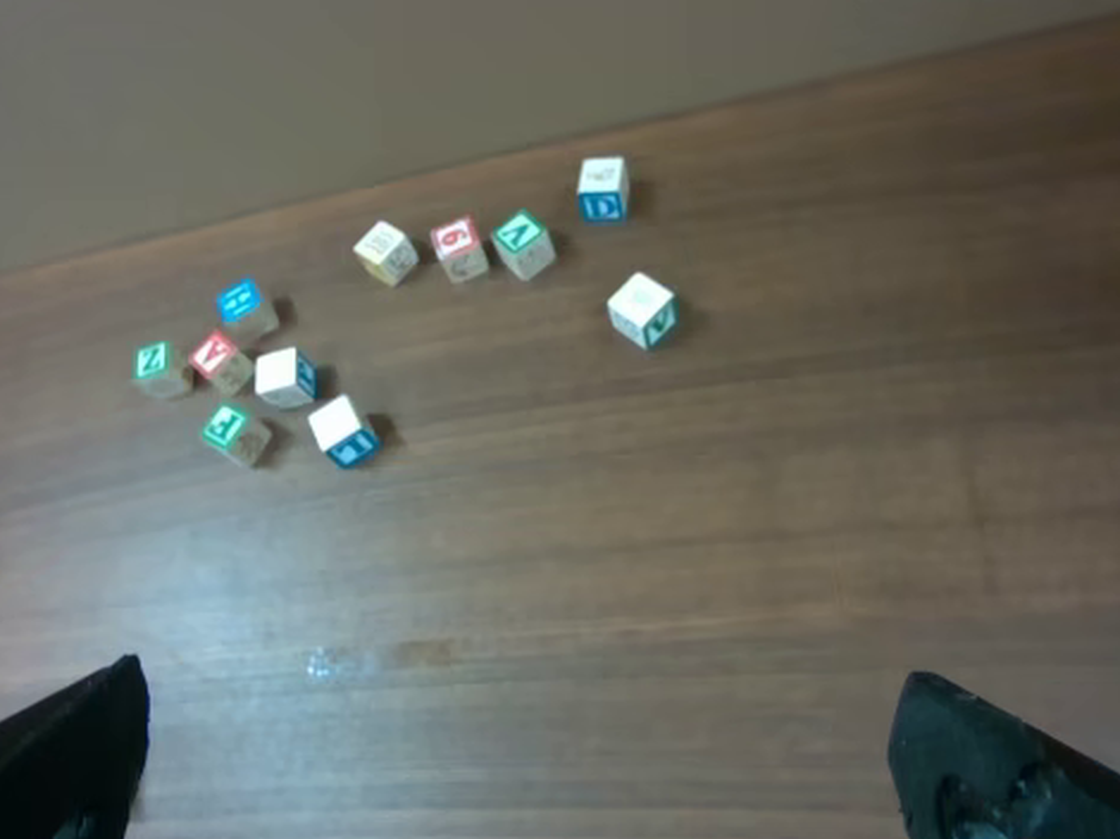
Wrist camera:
If a wiper moved leftward across the whole photo, which would it pass later, the animal cube seen at <523, 244> or the football-printed cube seen at <284, 370>? Answer: the football-printed cube
A puck slides from the football-printed cube seen at <284, 370> horizontally toward the left border of the image. Will it go over the image's central vertical line? Answer: no
